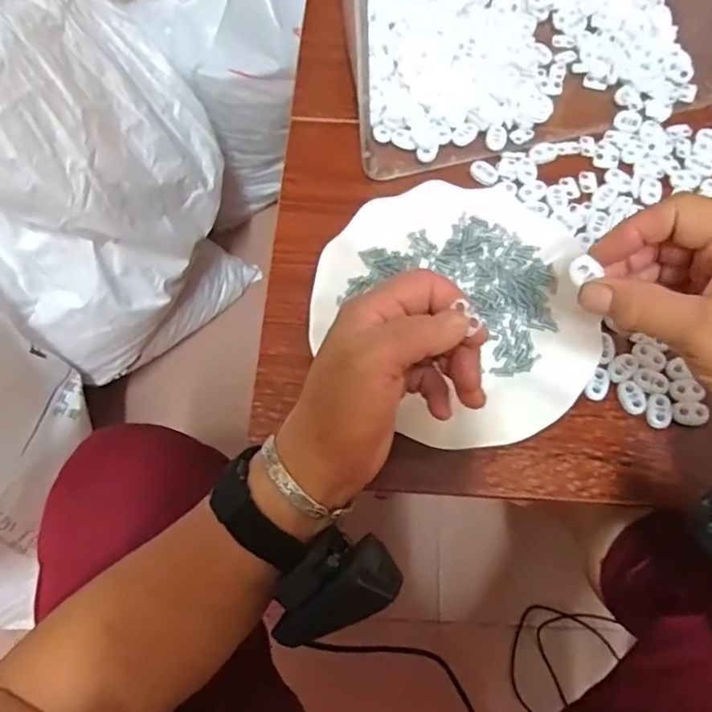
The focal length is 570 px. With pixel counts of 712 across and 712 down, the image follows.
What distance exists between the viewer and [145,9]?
744 mm

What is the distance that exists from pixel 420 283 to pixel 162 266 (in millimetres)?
520

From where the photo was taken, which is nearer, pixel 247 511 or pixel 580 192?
pixel 247 511

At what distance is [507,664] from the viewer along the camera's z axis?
79.4cm

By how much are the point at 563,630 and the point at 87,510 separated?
0.666 m

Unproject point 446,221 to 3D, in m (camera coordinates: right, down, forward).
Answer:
(0.064, -0.096, 0.403)

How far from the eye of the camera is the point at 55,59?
1.747ft

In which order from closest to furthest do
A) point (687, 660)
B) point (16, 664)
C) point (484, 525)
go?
point (16, 664), point (687, 660), point (484, 525)

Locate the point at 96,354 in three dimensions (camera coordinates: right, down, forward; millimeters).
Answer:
(-339, -2, 738)

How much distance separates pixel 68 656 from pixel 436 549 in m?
0.638

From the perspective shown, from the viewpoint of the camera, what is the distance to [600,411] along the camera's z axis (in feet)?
1.217

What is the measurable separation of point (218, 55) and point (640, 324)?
672mm

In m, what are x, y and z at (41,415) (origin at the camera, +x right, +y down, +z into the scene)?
(-0.384, 0.073, 0.691)

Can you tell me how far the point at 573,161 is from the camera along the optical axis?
0.434m

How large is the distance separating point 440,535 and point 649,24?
0.669 metres

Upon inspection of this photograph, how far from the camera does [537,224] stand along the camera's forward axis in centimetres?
40.5

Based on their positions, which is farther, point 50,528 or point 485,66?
point 485,66

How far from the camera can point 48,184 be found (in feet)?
1.752

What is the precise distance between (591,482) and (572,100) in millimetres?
300

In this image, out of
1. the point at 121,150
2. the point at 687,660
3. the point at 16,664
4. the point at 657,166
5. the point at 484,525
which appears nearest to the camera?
the point at 16,664

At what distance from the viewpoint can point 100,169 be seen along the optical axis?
575 mm

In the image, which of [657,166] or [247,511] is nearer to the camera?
[247,511]

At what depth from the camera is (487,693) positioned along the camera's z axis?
78.6 centimetres
